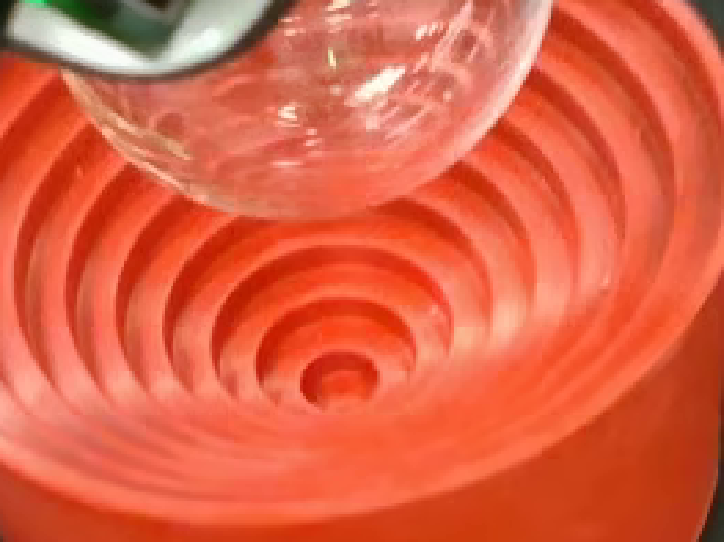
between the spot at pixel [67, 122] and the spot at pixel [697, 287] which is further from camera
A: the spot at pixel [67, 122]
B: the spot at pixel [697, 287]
A
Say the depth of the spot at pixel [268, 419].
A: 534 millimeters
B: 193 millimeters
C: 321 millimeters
B
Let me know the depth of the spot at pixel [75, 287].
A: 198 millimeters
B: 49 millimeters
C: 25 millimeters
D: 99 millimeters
A
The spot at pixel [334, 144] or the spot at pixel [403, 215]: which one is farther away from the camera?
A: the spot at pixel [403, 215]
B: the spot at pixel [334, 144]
A
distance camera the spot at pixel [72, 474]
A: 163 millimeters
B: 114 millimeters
A
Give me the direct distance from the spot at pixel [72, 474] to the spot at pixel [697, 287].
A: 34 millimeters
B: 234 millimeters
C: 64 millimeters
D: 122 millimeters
C
